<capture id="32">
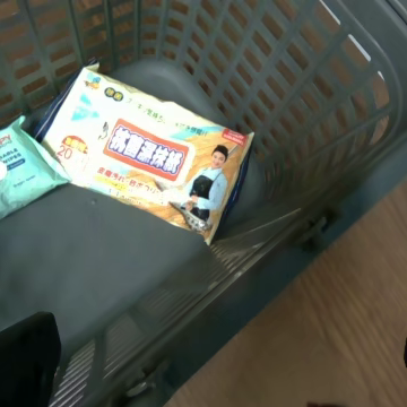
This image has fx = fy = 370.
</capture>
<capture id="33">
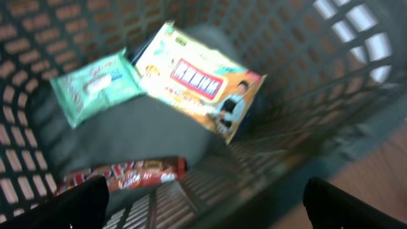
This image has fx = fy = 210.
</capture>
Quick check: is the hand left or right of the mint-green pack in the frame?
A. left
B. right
B. right
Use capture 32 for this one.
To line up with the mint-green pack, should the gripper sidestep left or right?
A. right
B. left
B. left
